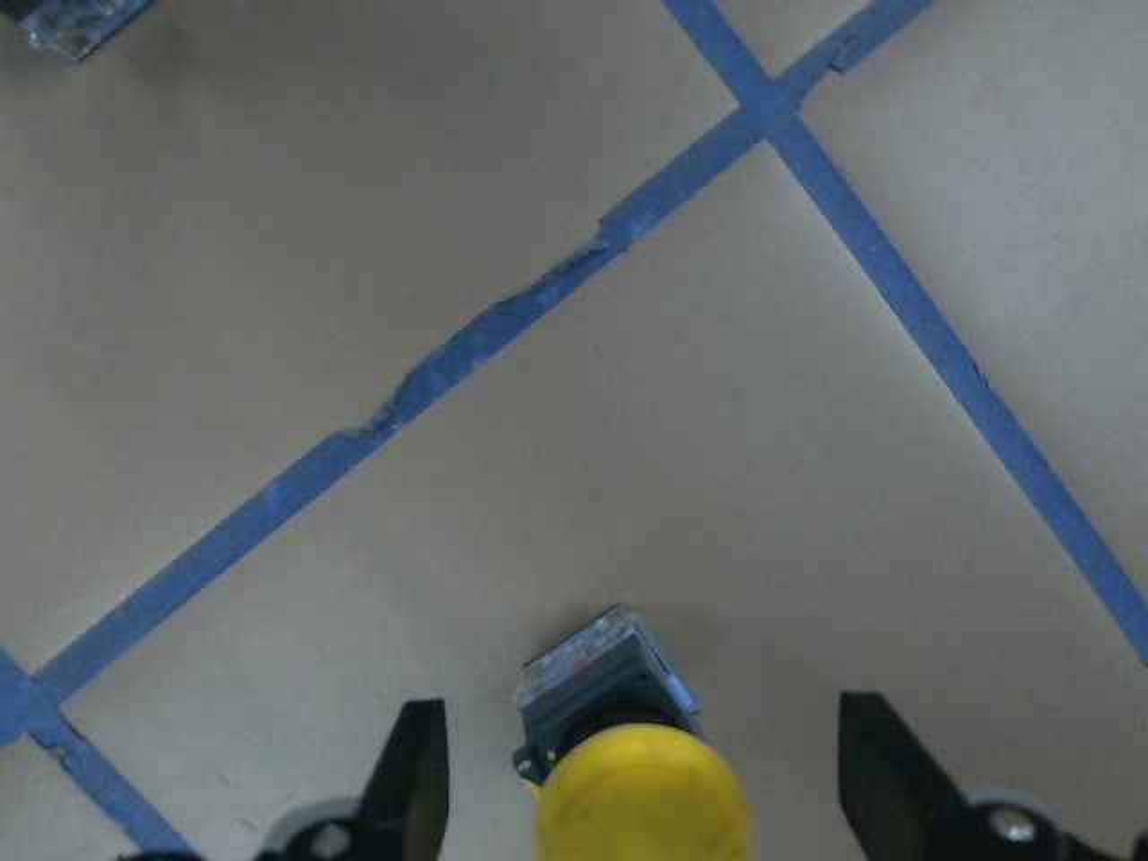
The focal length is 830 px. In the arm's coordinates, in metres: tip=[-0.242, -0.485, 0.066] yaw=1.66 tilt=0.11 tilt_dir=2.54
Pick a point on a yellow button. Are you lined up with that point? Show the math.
Yellow button: pixel (643, 793)
Going straight down, the gripper lands at: (639, 730)
Error right in the image ≈ -0.001 m
Error up in the image ≈ -0.004 m
Image right, in the arm's axes = (cos(yaw), sin(yaw)) = (cos(1.66), sin(1.66)) = (-0.089, 0.996)
Image up, in the arm's axes = (-sin(yaw), cos(yaw)) = (-0.996, -0.089)
Move = error right × image right + error up × image up = -0.001 × (-0.089, 0.996) + (-0.004) × (-0.996, -0.089) = (0.004, -0.001) m
Goal = tip + move = (-0.242, -0.485) + (0.004, -0.001) = (-0.238, -0.486) m
Length of the move = √(0.004² + (-0.001)²) = 0.004 m
Lined up (within 0.02 m)? 0.004 < 0.02, so yes
